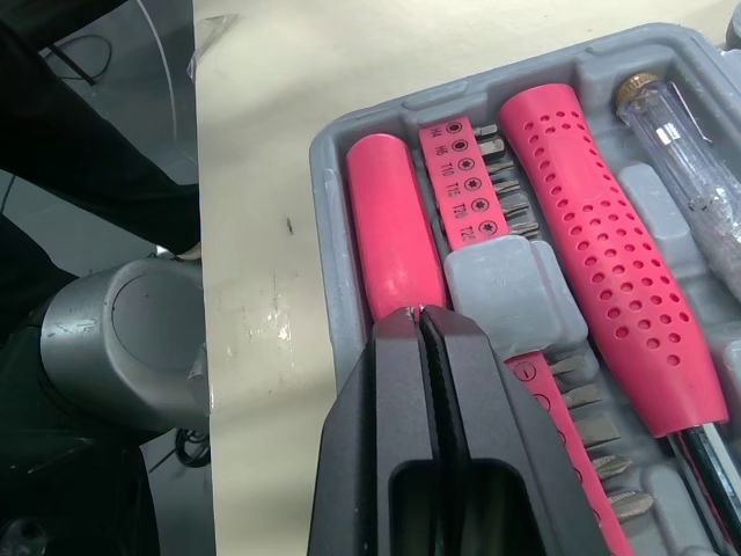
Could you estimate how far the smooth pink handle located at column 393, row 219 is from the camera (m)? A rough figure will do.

Maybe 0.12 m.

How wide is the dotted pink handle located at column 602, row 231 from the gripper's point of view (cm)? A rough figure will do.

I'd estimate 2 cm.

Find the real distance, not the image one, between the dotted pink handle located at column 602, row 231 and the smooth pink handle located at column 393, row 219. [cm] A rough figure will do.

Somewhere around 5 cm.

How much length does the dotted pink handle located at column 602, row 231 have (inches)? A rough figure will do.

It's 4 in long.

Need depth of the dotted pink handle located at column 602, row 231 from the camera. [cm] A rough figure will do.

It's 11 cm away.

